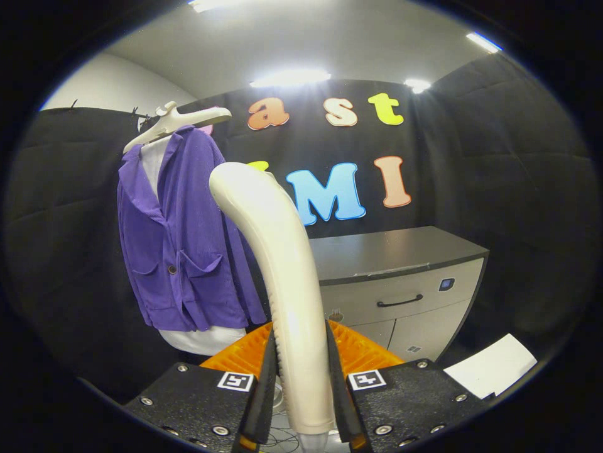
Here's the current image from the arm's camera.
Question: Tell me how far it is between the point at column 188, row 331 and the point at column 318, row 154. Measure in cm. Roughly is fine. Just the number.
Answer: 98

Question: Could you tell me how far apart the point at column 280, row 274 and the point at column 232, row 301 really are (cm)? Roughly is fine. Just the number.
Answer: 38

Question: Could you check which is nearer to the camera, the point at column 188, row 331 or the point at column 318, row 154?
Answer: point at column 188, row 331

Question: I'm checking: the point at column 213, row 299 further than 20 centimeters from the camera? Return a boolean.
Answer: True

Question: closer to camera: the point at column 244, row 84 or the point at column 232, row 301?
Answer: point at column 232, row 301

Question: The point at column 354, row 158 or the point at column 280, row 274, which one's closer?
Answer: point at column 280, row 274

